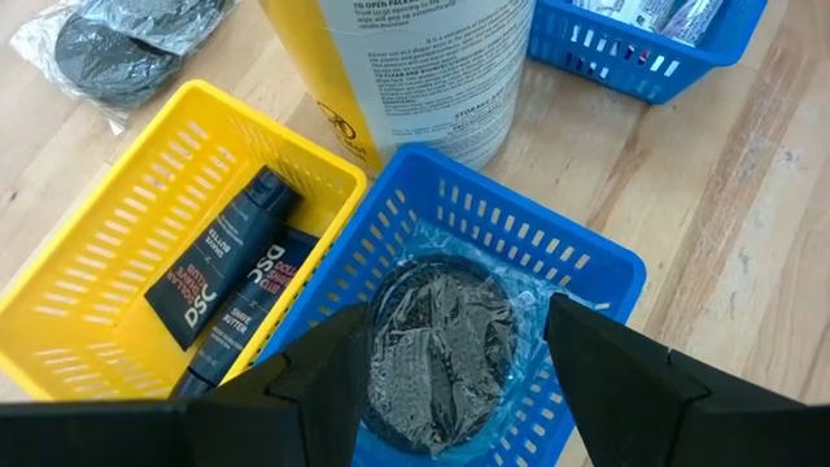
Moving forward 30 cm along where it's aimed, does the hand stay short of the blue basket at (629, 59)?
no
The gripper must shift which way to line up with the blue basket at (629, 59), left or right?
right
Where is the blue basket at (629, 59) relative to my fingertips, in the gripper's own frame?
right: 9.6 cm, up: 6.9 cm, forward: 13.2 cm
